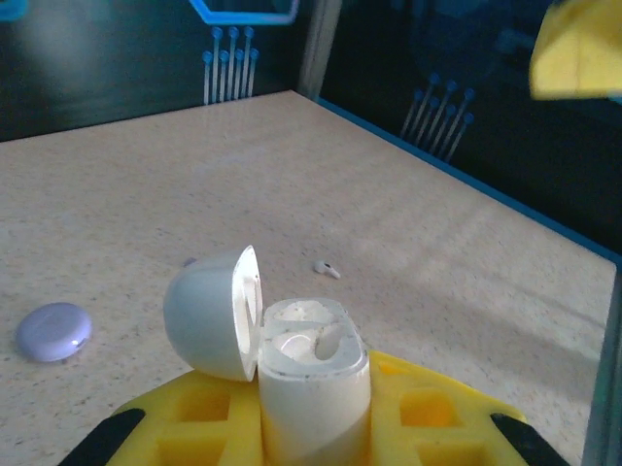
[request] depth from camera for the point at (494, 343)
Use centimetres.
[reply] Approximately 40.3 centimetres.
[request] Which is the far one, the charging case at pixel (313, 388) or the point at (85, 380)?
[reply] The point at (85, 380).
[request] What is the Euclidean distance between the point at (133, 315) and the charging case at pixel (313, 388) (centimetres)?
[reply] Approximately 32.2 centimetres.
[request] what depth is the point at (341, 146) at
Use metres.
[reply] Approximately 0.695 metres.
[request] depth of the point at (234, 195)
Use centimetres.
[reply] Approximately 50.6 centimetres.
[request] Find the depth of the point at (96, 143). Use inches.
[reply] Approximately 20.9 inches.
